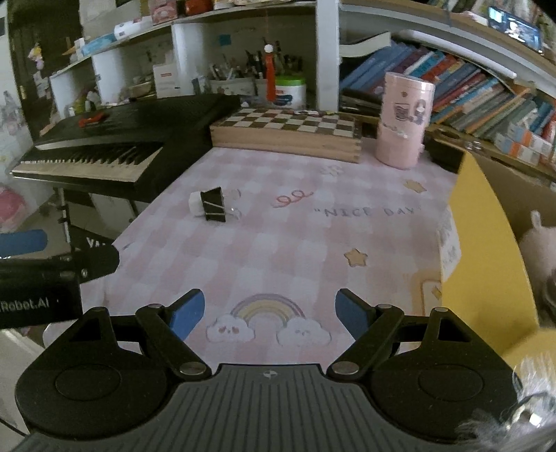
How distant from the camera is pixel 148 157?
45.8 centimetres

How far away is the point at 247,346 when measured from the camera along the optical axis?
0.652 feet

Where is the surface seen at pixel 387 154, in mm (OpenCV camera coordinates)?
(205, -134, 404)

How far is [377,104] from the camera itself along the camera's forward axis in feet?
1.666

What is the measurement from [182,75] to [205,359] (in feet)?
2.366

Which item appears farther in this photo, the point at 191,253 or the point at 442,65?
the point at 442,65

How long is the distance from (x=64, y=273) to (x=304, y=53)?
806mm

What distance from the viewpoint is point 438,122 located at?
497 millimetres

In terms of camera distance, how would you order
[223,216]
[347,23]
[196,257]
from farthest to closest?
[347,23] → [223,216] → [196,257]

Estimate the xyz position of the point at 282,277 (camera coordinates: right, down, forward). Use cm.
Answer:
(1.3, 4.4, 25.1)

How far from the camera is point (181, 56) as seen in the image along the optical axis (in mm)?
577

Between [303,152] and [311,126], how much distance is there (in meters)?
0.055

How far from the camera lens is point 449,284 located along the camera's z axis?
202 millimetres

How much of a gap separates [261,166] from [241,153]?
68 mm

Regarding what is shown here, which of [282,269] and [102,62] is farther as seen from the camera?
[102,62]

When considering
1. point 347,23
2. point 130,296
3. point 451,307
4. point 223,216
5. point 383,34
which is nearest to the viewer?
point 451,307

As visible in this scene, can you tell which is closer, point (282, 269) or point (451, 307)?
point (451, 307)

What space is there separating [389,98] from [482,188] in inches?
10.13

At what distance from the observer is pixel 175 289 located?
244mm

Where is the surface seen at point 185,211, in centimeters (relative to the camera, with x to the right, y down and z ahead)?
(-11.3, -2.8, 34.0)

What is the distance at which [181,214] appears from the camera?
1.099 feet

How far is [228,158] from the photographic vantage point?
0.451 m

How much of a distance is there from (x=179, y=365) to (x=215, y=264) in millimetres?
214
